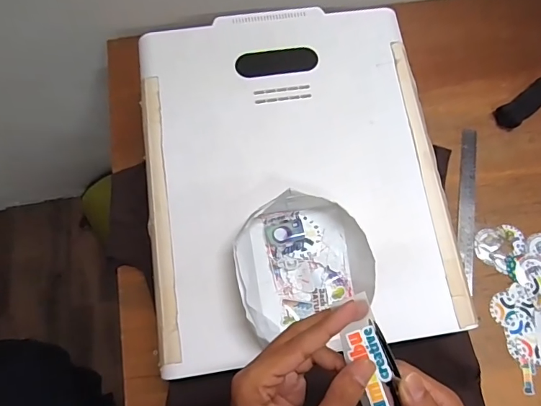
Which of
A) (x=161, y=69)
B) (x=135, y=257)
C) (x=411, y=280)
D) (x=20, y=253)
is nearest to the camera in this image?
(x=411, y=280)

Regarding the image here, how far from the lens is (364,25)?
26.19 inches

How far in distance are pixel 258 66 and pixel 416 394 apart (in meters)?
0.512

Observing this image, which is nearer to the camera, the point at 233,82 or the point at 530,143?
the point at 233,82

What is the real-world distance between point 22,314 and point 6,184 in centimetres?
47.0

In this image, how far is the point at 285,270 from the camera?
54.1 cm

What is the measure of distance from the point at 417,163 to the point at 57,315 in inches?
53.39

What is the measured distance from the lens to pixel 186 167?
601 mm

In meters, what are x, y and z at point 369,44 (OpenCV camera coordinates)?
(0.151, -0.240, 0.654)

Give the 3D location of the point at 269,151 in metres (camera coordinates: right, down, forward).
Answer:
(0.001, -0.072, 0.615)

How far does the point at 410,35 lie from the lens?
86.4 cm

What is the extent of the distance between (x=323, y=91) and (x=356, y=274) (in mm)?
273

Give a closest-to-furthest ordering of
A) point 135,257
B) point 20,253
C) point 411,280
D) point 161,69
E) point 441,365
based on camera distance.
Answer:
point 411,280, point 441,365, point 161,69, point 135,257, point 20,253

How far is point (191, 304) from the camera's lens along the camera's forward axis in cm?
53.8

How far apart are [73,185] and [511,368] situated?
156.4cm

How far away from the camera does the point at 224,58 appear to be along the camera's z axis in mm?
654

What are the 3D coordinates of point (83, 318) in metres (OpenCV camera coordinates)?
(-0.625, 0.391, 1.469)

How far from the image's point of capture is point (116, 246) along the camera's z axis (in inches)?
29.08

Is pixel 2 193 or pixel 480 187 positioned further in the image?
pixel 2 193

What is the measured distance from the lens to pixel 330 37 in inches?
25.92

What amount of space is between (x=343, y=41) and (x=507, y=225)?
16.60 inches

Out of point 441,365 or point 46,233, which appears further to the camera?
point 46,233

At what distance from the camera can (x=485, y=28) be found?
868mm
